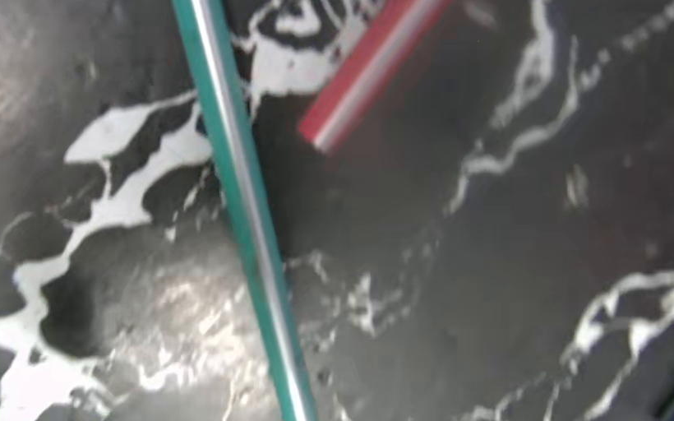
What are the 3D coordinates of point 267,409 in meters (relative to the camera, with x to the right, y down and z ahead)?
(-0.016, 0.041, 0.121)

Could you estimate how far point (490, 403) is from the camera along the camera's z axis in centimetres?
13.6

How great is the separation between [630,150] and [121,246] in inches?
3.75

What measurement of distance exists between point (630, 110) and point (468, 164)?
0.096 ft

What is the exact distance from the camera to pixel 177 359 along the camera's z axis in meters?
0.109

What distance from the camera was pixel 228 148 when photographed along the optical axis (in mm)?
93

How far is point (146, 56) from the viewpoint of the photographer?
8.5 centimetres

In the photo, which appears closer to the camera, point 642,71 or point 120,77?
point 120,77

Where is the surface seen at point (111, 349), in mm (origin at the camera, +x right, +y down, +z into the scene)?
(-46, 27, 104)

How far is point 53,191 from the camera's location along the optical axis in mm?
89

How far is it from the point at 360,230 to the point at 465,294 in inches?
1.08

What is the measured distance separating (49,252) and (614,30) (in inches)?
4.12

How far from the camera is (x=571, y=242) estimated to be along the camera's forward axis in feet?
0.402

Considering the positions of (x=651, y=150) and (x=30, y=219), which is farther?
(x=651, y=150)

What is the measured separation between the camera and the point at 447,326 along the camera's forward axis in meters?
0.124

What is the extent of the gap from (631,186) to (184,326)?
8.9 cm

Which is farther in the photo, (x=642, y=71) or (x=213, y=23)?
(x=642, y=71)

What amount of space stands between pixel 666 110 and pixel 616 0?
2.3 centimetres

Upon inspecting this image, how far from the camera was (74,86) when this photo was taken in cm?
8.3

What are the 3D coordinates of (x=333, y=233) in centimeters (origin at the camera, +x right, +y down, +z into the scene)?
(-0.2, 0.4, 10.8)

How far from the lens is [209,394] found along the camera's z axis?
0.115 meters
